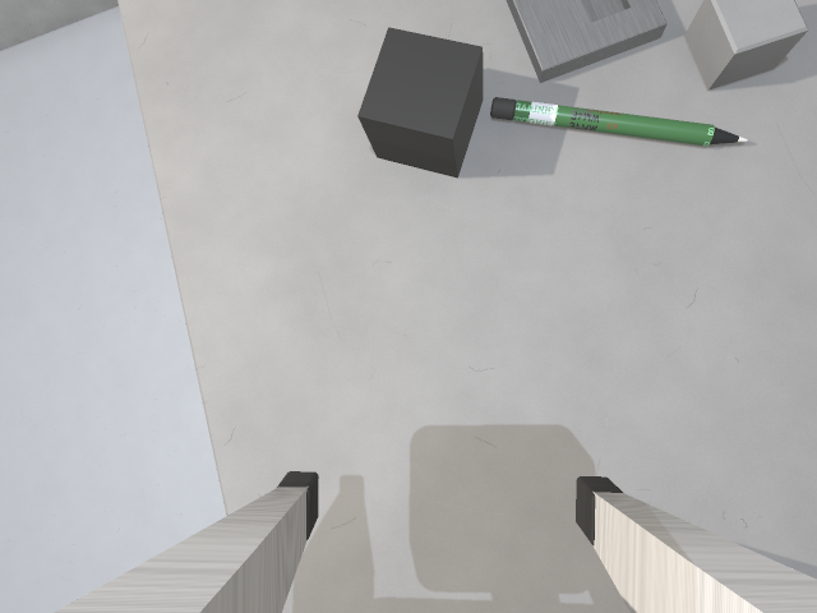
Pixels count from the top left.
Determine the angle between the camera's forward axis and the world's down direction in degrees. 12
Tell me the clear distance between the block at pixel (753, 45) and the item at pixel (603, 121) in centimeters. 2
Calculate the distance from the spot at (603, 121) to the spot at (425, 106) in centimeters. 9
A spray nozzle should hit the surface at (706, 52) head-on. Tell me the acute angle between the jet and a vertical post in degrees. 90
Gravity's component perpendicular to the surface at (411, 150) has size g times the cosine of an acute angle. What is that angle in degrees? 90
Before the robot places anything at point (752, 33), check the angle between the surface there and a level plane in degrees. 0
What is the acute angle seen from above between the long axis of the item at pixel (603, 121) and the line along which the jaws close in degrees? 11
